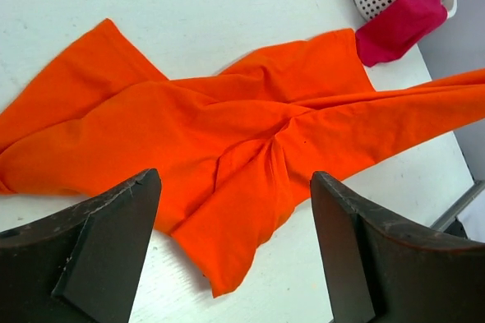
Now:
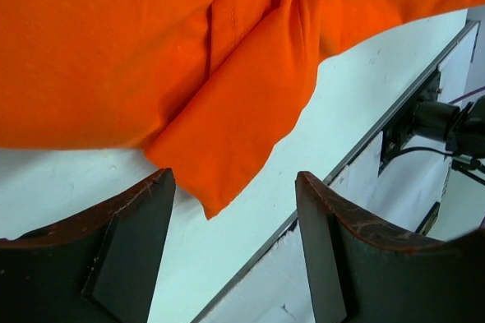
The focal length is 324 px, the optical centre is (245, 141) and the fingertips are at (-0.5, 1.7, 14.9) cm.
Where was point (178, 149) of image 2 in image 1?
[191, 233]
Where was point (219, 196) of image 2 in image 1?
[221, 276]
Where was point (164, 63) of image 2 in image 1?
[188, 185]
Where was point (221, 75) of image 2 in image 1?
[219, 190]
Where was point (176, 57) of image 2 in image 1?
[195, 182]
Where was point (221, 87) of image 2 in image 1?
[219, 196]
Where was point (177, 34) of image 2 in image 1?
[197, 171]
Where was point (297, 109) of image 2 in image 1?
[272, 214]
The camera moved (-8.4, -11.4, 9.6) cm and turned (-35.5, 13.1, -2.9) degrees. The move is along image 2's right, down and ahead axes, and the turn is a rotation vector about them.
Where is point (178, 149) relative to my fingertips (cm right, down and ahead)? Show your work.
Match in image 1: (191, 233)
Lens distortion: small
Without the rotation = (191, 233) rotated by (35.5, -13.1, 2.9) degrees = (106, 18)
Parallax in y = 18 − 149 = -131 px
Pixels from centre = 18 − 141 = -123 px
Depth = (focal length × move down − pixels from centre × move ahead) ÷ parallax = (324 × (-11.4) − (-123) × 9.6) ÷ (-131) = (-3693.6 − (-1180.8)) ÷ (-131) = -2512.8 ÷ (-131) = 19.2 cm
Right of the camera = (x − centre x) × depth ÷ focal length = (178 − 245) × 19.2 ÷ 324 = -4.0 cm
Down from the camera = (y − centre y) × depth ÷ focal length = (149 − 141) × 19.2 ÷ 324 = 0.5 cm
From the fingertips = (right, down, depth) − fingertips = (-4.0, 0.5, 19.2) − (-0.5, 1.7, 14.9) = (-3.5, -1.2, 4.3) cm
Is that point where the fingertips would close? no
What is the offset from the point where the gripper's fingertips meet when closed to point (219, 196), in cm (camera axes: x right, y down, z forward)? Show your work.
Match in image 1: (221, 276)
Lens distortion: small
Without the rotation = (221, 276) rotated by (35.5, -13.1, 2.9) degrees = (143, 64)
Parallax in y = 64 − 196 = -132 px
Pixels from centre = 64 − 141 = -77 px
Depth = (focal length × move down − pixels from centre × move ahead) ÷ parallax = (324 × (-11.4) − (-77) × 9.6) ÷ (-132) = (-3693.6 − (-739.2)) ÷ (-132) = -2954.4 ÷ (-132) = 22.4 cm
Right of the camera = (x − centre x) × depth ÷ focal length = (219 − 245) × 22.4 ÷ 324 = -1.8 cm
Down from the camera = (y − centre y) × depth ÷ focal length = (196 − 141) × 22.4 ÷ 324 = 3.8 cm
From the fingertips = (right, down, depth) − fingertips = (-1.8, 3.8, 22.4) − (-0.5, 1.7, 14.9) = (-1.3, 2.1, 7.5) cm
Is that point where the fingertips would close? no
